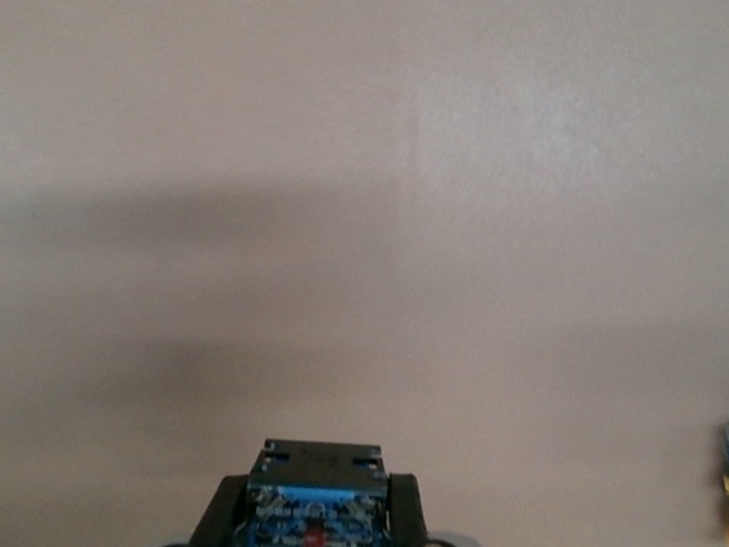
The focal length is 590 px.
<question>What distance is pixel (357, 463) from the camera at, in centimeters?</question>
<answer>I'd say 15.7 centimeters.</answer>
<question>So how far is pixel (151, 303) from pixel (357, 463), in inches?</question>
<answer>Roughly 8.0 inches.</answer>
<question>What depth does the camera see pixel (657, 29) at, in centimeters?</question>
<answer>Approximately 29.8 centimeters.</answer>
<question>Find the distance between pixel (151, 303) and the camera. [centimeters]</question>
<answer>About 31.9 centimeters from the camera.</answer>
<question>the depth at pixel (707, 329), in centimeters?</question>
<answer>Maybe 32.6 centimeters.</answer>
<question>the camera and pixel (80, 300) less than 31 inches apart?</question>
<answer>Yes.</answer>
